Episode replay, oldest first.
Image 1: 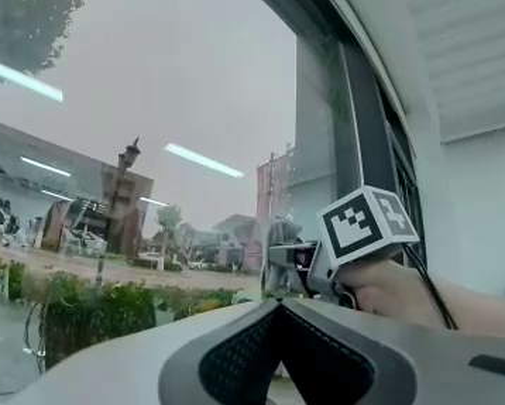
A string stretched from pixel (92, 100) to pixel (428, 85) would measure 2178 millimetres.
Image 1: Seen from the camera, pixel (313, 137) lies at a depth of 843 millimetres.
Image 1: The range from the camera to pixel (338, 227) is 210 millimetres.
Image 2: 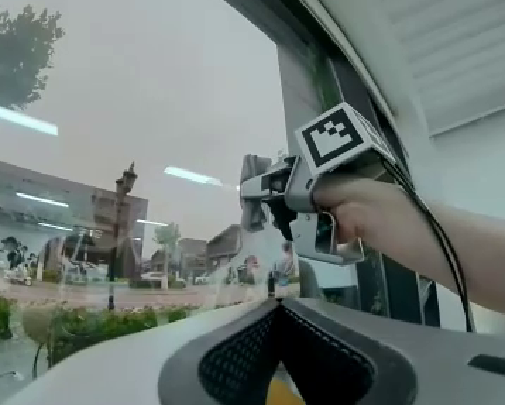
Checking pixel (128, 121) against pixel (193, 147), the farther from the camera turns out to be pixel (193, 147).
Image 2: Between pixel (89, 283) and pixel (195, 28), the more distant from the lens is pixel (195, 28).
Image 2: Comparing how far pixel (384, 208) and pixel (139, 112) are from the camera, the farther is pixel (139, 112).
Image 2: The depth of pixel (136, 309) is 412 millimetres.
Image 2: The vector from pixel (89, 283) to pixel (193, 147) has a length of 422 millimetres.
